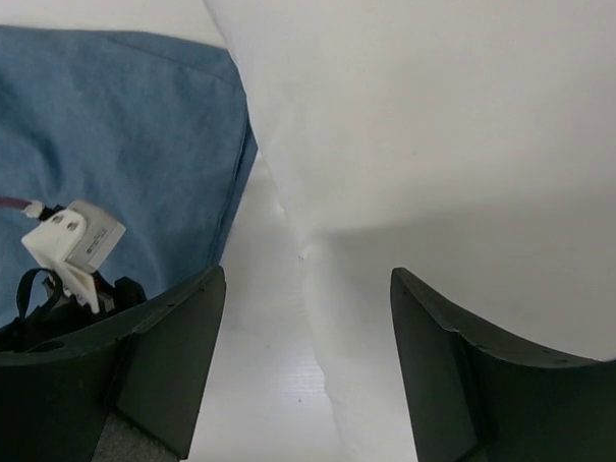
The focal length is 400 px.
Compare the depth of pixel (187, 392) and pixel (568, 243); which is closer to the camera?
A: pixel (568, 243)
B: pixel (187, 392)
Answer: B: pixel (187, 392)
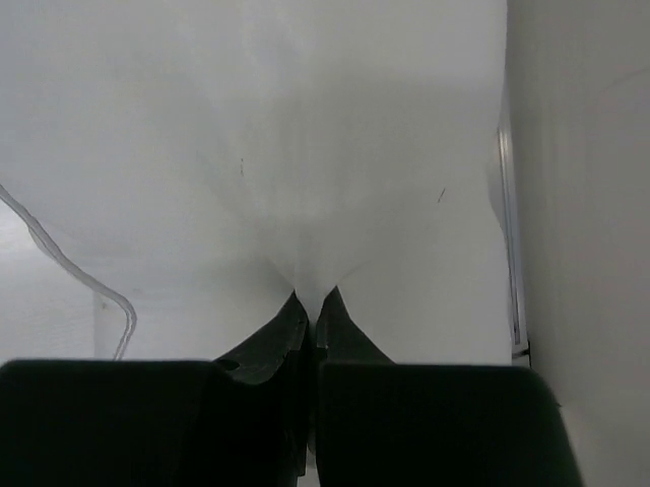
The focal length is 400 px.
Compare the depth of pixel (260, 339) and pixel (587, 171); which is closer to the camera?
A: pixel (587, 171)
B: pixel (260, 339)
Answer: B: pixel (260, 339)
